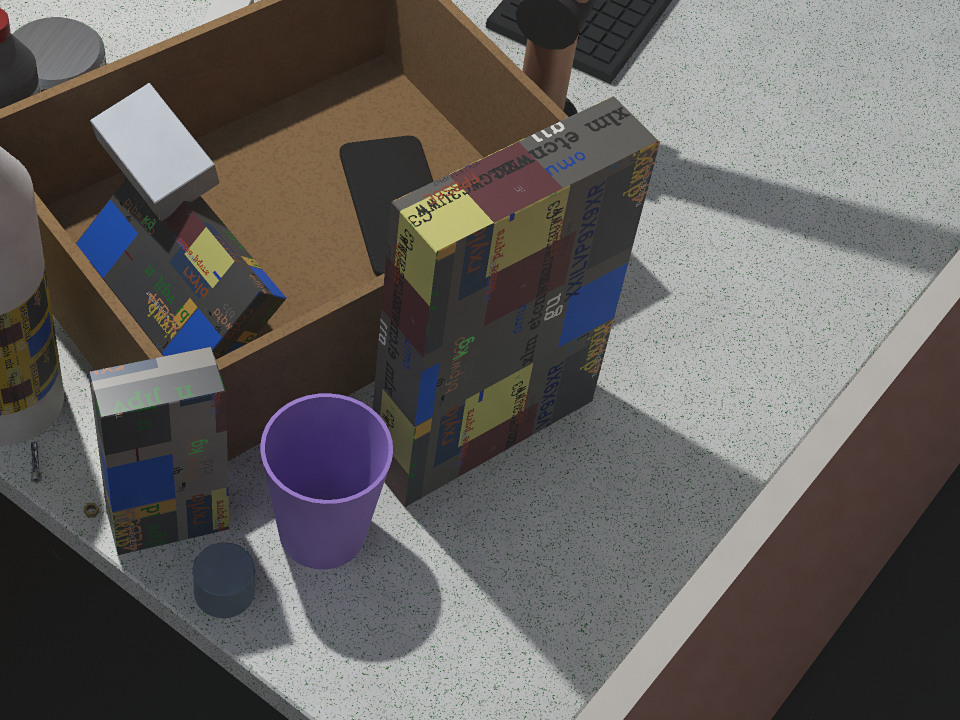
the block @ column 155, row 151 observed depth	4.4 feet.
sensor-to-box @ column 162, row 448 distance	3.9 feet.
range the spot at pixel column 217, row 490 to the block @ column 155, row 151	0.9 feet.
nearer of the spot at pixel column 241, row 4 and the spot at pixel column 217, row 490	The spot at pixel column 217, row 490.
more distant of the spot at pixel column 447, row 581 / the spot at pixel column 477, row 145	The spot at pixel column 477, row 145.
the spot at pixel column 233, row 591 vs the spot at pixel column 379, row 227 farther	The spot at pixel column 379, row 227.
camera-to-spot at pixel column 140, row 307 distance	4.5 feet.
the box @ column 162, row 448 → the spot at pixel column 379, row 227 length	1.2 feet.
